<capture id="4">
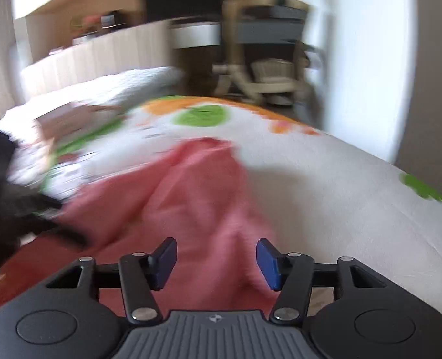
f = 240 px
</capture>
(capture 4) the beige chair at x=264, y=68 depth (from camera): 1112 millimetres
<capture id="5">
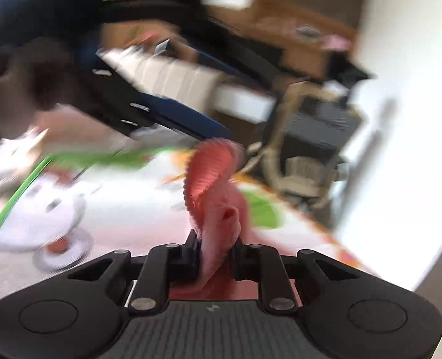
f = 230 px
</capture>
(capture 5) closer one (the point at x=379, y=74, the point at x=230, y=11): The point at x=379, y=74
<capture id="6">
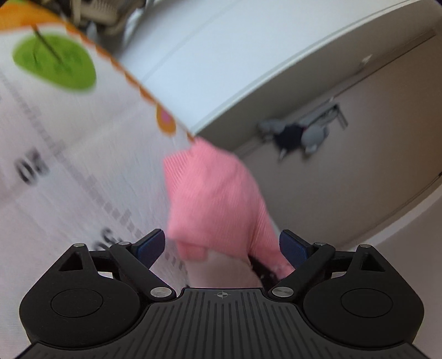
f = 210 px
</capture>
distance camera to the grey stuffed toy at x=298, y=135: 981 millimetres
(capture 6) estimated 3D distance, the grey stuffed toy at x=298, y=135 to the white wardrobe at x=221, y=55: 552 millimetres
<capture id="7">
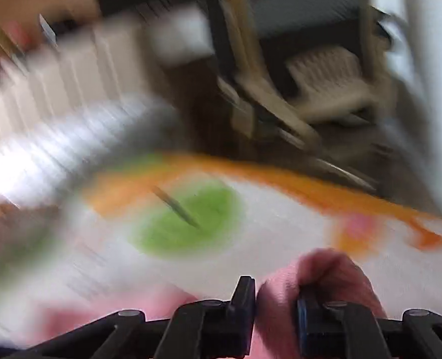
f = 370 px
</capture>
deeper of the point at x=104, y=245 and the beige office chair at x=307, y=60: The beige office chair at x=307, y=60
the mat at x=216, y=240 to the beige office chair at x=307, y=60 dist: 782 millimetres
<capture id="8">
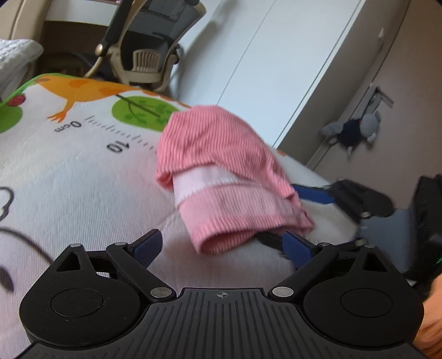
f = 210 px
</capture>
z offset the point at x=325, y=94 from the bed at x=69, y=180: 589 millimetres
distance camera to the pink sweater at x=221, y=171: 184 millimetres
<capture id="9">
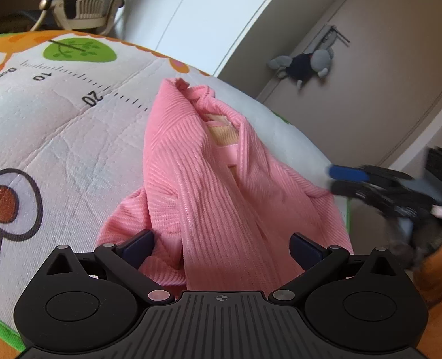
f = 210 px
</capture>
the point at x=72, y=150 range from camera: 163 millimetres
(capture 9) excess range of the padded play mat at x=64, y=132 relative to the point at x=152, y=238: 44 millimetres
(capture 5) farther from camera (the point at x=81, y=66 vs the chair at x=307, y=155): The chair at x=307, y=155
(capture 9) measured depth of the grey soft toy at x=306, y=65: 924 millimetres
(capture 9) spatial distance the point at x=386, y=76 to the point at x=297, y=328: 1267 millimetres
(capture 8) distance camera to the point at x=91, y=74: 692 millimetres
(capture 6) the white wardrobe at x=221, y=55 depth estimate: 664 millimetres
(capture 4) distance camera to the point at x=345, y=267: 80 millimetres
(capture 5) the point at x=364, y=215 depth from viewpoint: 886 millimetres
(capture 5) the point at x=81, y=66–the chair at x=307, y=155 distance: 1153 millimetres
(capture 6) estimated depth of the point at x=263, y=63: 610 millimetres
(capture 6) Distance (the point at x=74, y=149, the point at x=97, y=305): 168 millimetres
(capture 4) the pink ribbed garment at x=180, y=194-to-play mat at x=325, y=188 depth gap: 47 millimetres
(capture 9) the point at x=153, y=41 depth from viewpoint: 861 millimetres
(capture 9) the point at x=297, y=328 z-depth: 45 millimetres
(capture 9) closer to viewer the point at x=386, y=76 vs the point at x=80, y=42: The point at x=80, y=42
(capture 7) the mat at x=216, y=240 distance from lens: 362 millimetres
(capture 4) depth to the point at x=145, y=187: 275 millimetres
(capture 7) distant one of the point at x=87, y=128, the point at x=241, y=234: The point at x=87, y=128
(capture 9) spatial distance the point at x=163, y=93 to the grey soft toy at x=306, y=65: 992 millimetres
